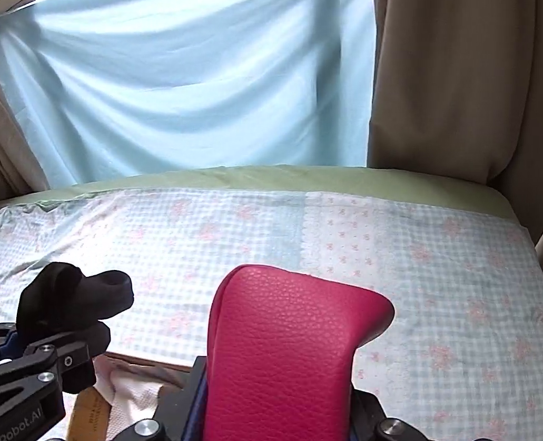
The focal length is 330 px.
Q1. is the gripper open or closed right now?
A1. closed on the red item

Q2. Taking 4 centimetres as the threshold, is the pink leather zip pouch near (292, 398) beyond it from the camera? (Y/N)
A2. Y.

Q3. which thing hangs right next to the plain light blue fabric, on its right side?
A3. curtain

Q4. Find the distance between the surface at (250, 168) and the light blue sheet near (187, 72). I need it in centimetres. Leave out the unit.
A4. 37.6

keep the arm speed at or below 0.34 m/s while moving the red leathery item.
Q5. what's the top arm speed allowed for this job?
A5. 0.34 m/s

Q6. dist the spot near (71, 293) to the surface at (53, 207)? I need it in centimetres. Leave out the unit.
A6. 90.5

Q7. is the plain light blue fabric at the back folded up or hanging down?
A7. it's hanging down.

